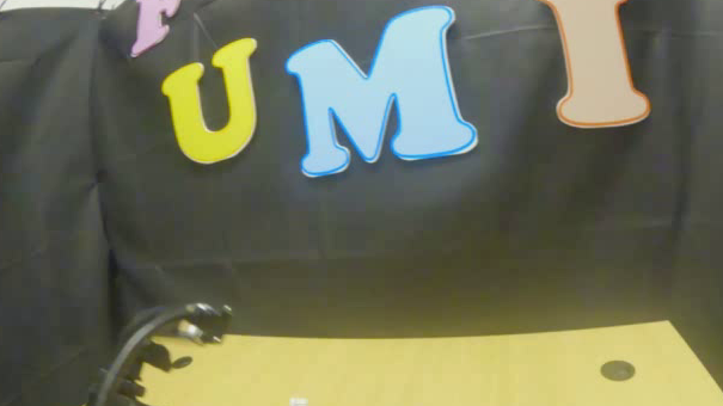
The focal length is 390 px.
### If I'm looking through this camera, how far away is pixel column 519, row 12? Round it. Say it as you would aloud.
fifty centimetres

### If I'm looking through this camera, how far away is pixel column 696, row 293? Round it. Say it as you would aloud.
forty-four centimetres

### If I'm looking through this camera, how far away is pixel column 718, row 123? Round it. Say it as you would aloud.
forty centimetres

### If I'm looking through this camera, how far away is pixel column 582, row 68? Round it. Say it as you would aloud.
forty-eight centimetres

### If I'm looking through this camera, how far away is pixel column 632, row 94? Round it. Say it as you would aloud.
forty-five centimetres

